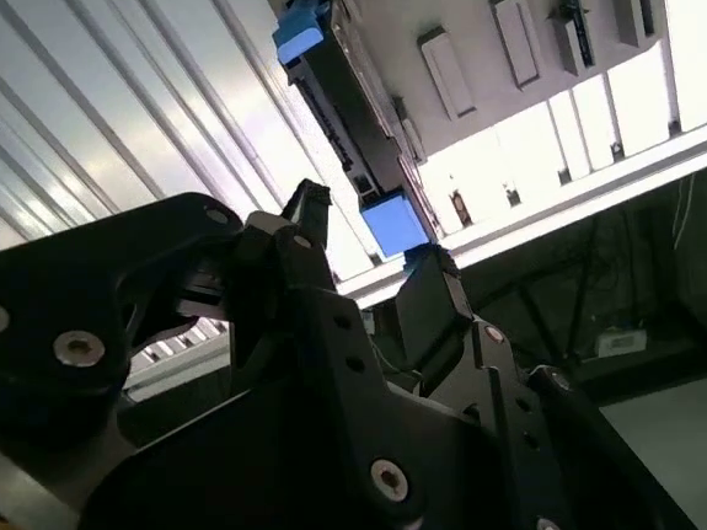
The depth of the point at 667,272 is 146 cm.
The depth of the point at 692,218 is 136 cm.
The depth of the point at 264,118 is 34 cm.
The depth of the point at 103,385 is 6 cm.
